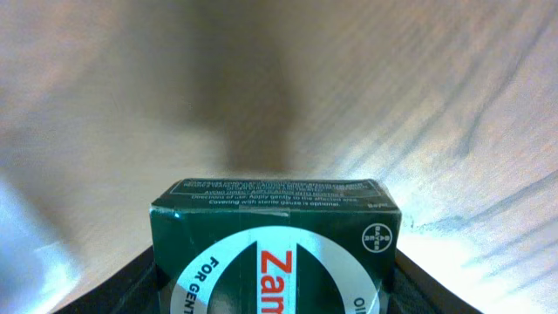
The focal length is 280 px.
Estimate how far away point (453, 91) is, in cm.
15.0
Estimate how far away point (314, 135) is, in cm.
15.9
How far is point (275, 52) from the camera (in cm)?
15.3
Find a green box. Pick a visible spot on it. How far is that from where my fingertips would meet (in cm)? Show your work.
Where the fingertips would meet: pixel (275, 259), depth ≈ 9.5 cm
Green box: pixel (272, 247), depth ≈ 6.7 cm
Ahead = object depth − fingertip depth = 6.7 − 9.5 = -2.8 cm
Right of the fingertips ≈ -0.1 cm
Down from the fingertips ≈ -1.3 cm
Total distance = √(ahead² + right² + down²) = √((-2.8)² + (-0.1)² + (-1.3)²) = 3.1 cm
